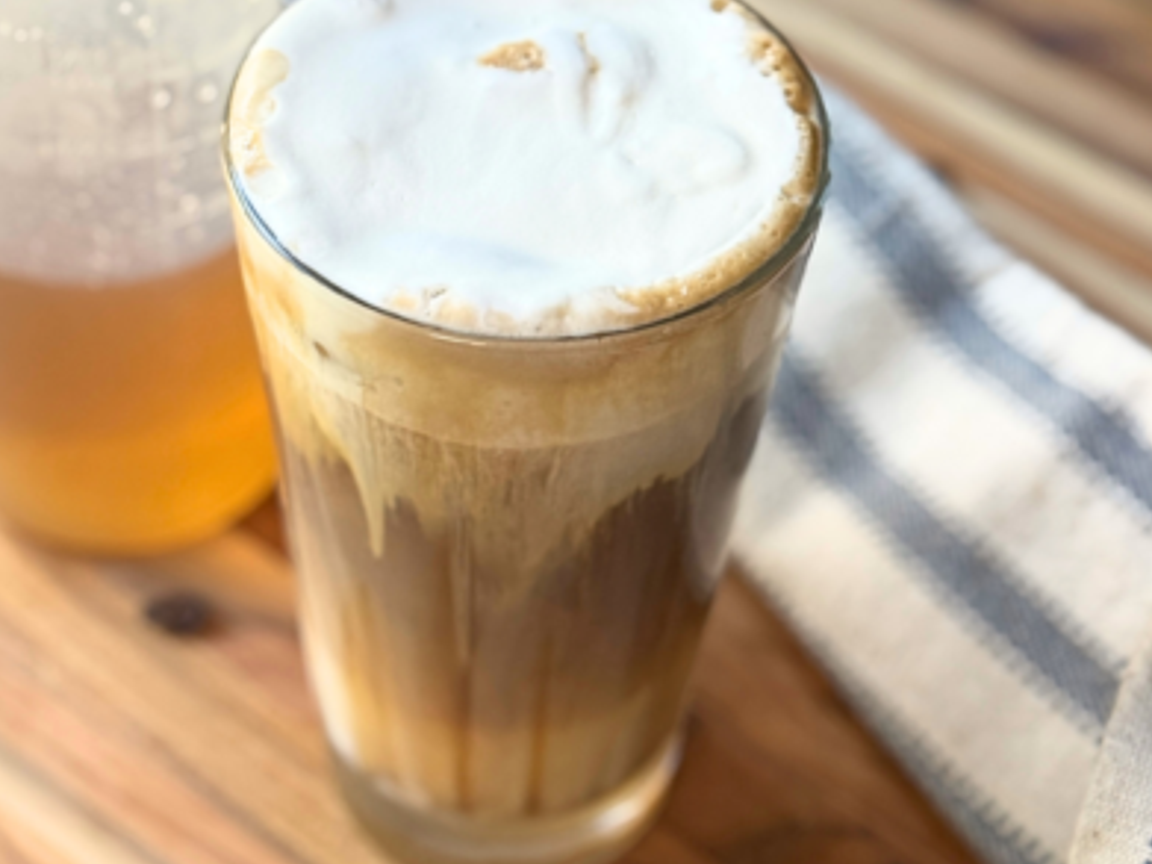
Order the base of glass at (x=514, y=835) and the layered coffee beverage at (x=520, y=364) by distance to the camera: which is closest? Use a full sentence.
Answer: Between the base of glass at (x=514, y=835) and the layered coffee beverage at (x=520, y=364), the one that comes first in depth is the layered coffee beverage.
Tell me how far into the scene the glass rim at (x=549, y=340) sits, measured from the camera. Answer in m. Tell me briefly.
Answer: The glass rim at (x=549, y=340) sits 0.419 metres from the camera.
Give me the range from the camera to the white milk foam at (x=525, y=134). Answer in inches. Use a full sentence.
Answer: The range from the camera to the white milk foam at (x=525, y=134) is 17.5 inches.
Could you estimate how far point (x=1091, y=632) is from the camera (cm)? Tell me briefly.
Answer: Looking through the camera, point (x=1091, y=632) is about 53.4 centimetres away.
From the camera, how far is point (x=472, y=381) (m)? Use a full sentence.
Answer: Seen from the camera, point (x=472, y=381) lies at a depth of 0.430 metres.
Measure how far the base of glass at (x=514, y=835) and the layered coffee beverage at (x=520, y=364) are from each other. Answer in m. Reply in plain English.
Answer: Straight-line distance, the base of glass at (x=514, y=835) to the layered coffee beverage at (x=520, y=364): 0.130 metres.
